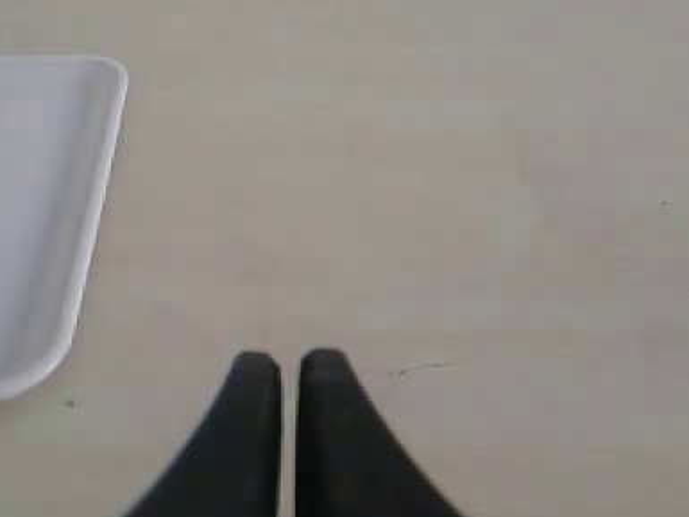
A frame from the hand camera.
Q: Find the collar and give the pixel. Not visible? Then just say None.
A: None
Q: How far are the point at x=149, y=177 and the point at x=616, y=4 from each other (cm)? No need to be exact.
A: 36 cm.
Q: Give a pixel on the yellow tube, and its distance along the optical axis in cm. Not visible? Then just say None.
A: None
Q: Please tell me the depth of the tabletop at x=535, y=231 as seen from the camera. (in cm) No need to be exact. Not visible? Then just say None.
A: 41 cm.
